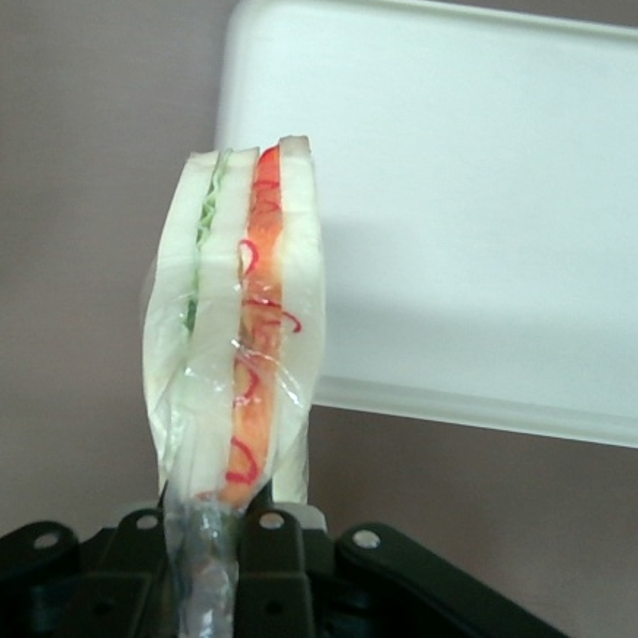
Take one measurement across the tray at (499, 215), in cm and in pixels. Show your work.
Actual span ≈ 27.1 cm
Opposite edges: (454, 422), (509, 13)
Apparent span = sqrt((509 - 454)^2 + (422 - 13)^2) = 413 px
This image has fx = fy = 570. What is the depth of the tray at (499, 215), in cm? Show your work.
Depth = focal length * actual span / apparent span = 570 * 27.1 / 413 = 37.4 cm
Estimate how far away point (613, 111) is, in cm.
35.6
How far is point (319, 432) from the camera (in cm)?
41.1
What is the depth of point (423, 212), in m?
0.374
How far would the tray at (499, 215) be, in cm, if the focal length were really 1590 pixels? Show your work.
Depth = focal length * actual span / apparent span = 1590 * 27.1 / 413 = 104.3 cm
